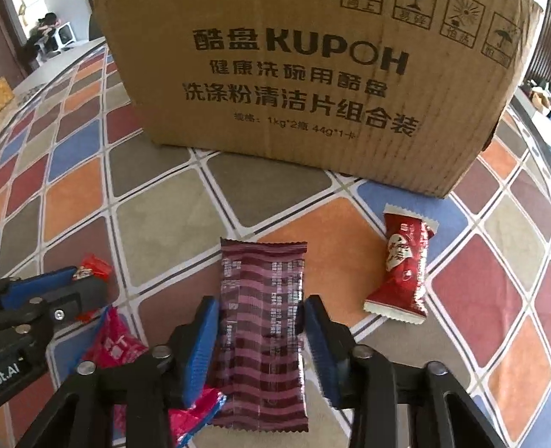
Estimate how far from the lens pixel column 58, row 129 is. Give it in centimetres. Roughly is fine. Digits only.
24
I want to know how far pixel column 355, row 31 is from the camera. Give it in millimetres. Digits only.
85
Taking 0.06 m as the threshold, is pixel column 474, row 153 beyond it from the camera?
yes
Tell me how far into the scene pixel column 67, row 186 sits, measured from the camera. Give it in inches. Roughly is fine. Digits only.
7
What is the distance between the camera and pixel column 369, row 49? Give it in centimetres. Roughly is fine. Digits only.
9
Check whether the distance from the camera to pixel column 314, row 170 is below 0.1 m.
no
